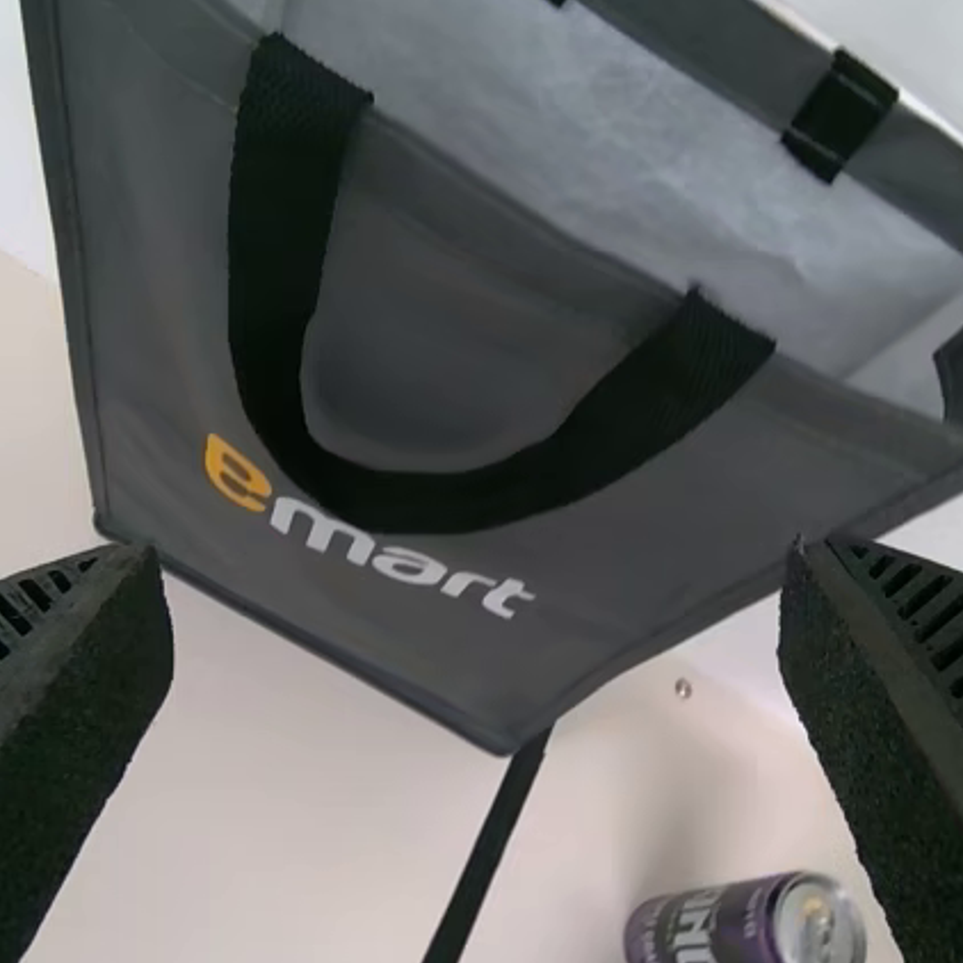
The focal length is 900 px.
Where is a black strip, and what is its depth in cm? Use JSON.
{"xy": [850, 101], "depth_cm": 31.2}
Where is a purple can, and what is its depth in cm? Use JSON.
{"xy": [779, 934], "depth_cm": 42.5}
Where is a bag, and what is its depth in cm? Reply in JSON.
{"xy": [484, 368], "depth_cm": 26.7}
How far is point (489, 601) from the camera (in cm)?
39.9
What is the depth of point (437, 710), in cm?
54.7
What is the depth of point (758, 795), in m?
0.630
